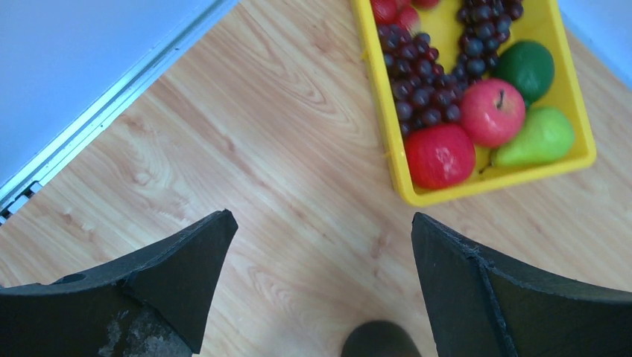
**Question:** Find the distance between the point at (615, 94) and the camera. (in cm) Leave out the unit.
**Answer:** 46.3

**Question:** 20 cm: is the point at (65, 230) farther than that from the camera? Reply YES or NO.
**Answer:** YES

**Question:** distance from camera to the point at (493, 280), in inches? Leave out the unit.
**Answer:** 3.2

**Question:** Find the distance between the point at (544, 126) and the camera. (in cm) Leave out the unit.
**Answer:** 36.0

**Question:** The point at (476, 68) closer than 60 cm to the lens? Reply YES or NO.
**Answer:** YES

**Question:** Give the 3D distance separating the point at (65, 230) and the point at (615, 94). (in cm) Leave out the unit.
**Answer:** 73.1

